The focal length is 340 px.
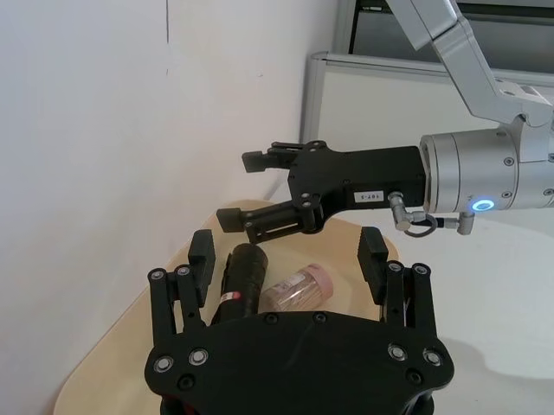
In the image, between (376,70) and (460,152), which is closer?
(460,152)

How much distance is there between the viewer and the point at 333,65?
68.2 cm

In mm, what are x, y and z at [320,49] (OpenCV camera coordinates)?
(103, -366, 782)

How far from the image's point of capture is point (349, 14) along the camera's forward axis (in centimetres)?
84.0

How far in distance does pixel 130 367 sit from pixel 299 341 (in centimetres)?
30.2

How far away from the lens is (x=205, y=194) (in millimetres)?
430

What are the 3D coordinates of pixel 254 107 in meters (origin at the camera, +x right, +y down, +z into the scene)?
(-0.032, -0.150, 0.507)

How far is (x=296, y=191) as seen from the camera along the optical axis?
0.758ft

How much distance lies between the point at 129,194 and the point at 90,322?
116 mm

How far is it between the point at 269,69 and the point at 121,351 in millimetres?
429

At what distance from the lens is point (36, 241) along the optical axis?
0.22 metres

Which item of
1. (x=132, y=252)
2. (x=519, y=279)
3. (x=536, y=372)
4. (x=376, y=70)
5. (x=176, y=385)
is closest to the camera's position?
(x=176, y=385)

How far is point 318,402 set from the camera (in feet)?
0.30

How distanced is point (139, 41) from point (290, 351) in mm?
260

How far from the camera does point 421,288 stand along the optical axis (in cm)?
14.0

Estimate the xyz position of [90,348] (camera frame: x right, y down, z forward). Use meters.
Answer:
(-0.166, 0.125, 0.301)

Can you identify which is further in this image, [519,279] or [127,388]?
[519,279]

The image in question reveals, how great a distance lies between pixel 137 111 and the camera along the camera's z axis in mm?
279

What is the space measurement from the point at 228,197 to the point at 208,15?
0.24 m

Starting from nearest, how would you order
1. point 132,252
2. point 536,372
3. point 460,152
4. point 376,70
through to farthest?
point 460,152 < point 132,252 < point 536,372 < point 376,70

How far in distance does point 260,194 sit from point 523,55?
687mm

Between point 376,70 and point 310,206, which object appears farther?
point 376,70

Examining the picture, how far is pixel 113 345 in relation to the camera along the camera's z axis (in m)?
0.32
